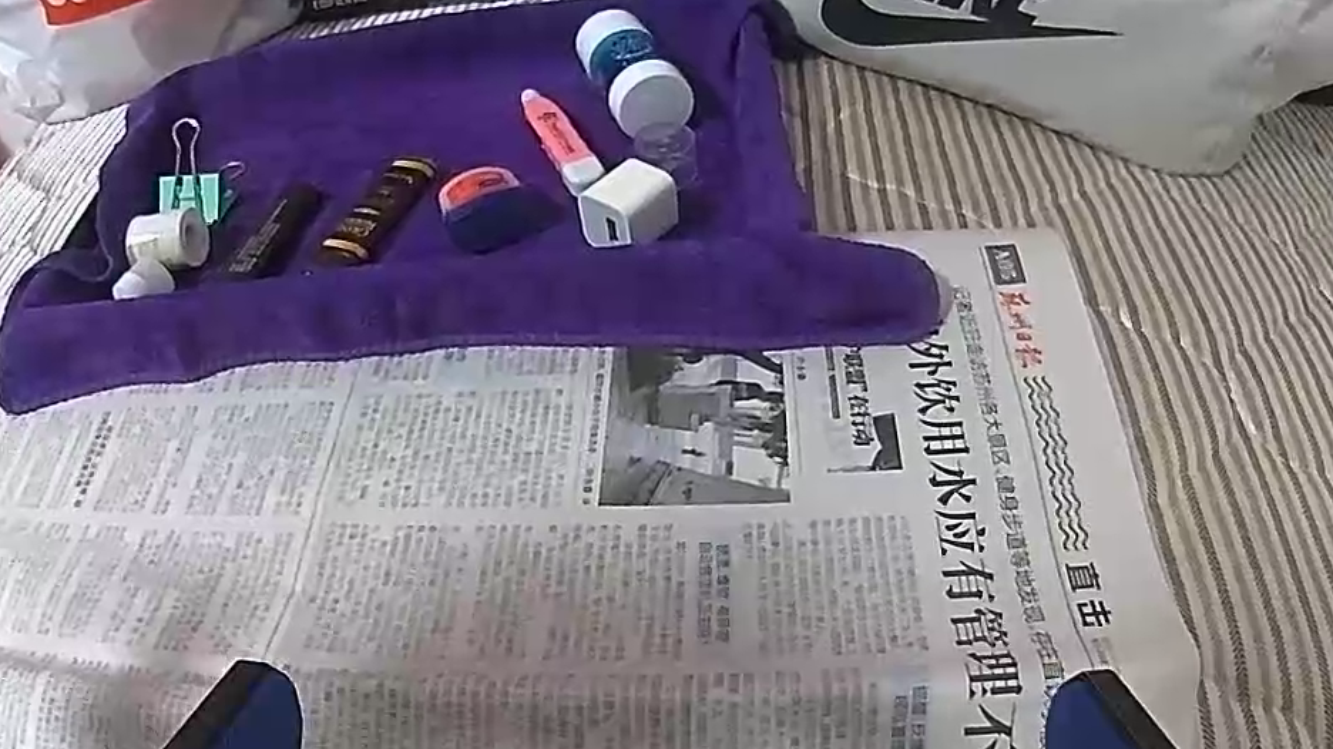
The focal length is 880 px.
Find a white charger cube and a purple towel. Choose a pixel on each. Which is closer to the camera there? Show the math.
White charger cube: pixel (630, 207), depth ≈ 31.7 cm
Purple towel: pixel (314, 110), depth ≈ 42.9 cm
Comparison: 31.7 < 42.9
Closer to the camera: white charger cube
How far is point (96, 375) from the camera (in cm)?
31.7
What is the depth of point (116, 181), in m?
0.36
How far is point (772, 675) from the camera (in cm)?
22.4
